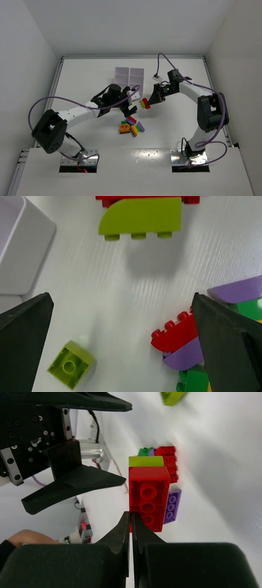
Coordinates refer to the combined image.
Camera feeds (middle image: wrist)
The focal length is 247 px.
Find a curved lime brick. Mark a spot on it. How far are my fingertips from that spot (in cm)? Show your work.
Where the fingertips would meet: pixel (121, 300), depth ~ 14.9 cm
Curved lime brick: pixel (141, 217), depth ~ 14.0 cm
Ahead = object depth - fingertip depth = 14.0 - 14.9 = -0.9 cm
Right of the fingertips ~ 1.2 cm
Down from the fingertips ~ -4.8 cm
Total distance = sqrt(ahead**2 + right**2 + down**2) = sqrt((-0.9)**2 + 1.2**2 + (-4.8)**2) = 5.0 cm
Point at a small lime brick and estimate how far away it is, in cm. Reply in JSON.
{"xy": [71, 364], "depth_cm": 24.3}
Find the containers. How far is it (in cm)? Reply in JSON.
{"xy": [23, 236], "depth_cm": 22.8}
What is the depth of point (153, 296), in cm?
26.2
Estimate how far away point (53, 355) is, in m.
0.264
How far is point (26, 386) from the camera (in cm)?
11.5
